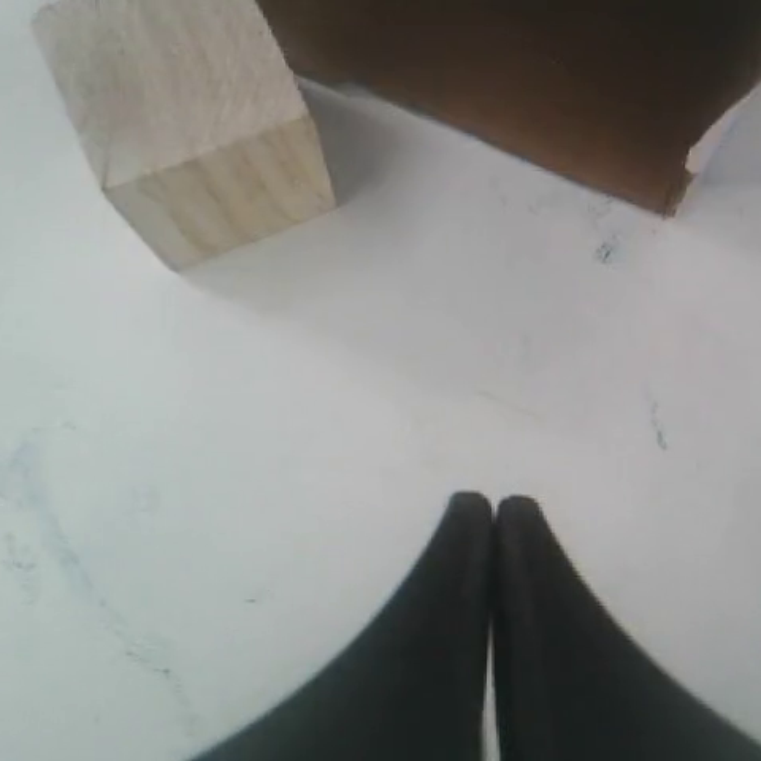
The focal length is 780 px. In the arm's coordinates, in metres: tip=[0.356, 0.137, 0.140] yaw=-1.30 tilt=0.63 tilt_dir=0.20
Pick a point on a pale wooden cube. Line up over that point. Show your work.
Pale wooden cube: at (187, 111)
Where the gripper would land: (461, 561)
Offset right in the image ≈ -0.080 m
Offset up in the image ≈ 0.119 m
Image right, in the arm's axes = (cos(yaw), sin(yaw)) = (cos(-1.30), sin(-1.30)) = (0.267, -0.964)
Image up, in the arm's axes = (-sin(yaw), cos(yaw)) = (0.964, 0.267)
Move = offset right × image right + offset up × image up = -0.080 × (0.267, -0.964) + 0.119 × (0.964, 0.267) = (0.093, 0.109) m
Target = tip + move = (0.356, 0.137) + (0.093, 0.109) = (0.449, 0.246) m
Length of the move = √(0.093² + 0.109²) = 0.143 m
Lined up to begin with (within 0.02 m)? 0.143 ≥ 0.02, so no
